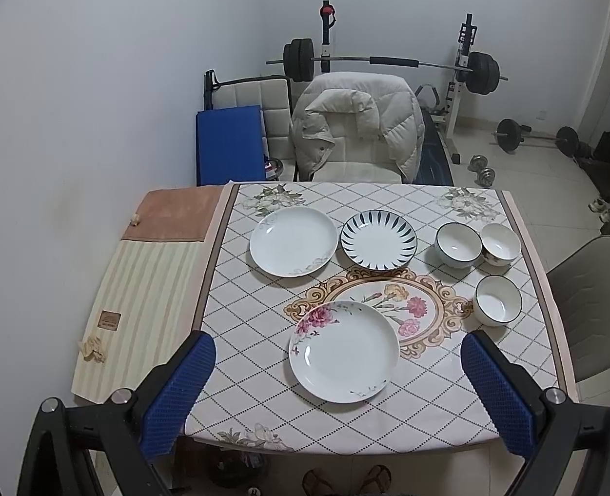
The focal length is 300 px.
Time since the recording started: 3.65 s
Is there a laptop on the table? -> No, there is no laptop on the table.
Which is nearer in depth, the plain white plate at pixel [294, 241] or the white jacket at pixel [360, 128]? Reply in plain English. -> The nearer one is the plain white plate.
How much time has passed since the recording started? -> 3.65 s
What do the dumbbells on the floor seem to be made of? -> Metal
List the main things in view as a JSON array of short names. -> ["plates", "bowls", "table", "tablecloth", "chairs", "white jacket", "blue panel", "barbells", "dumbbells", "gripper fingers"]
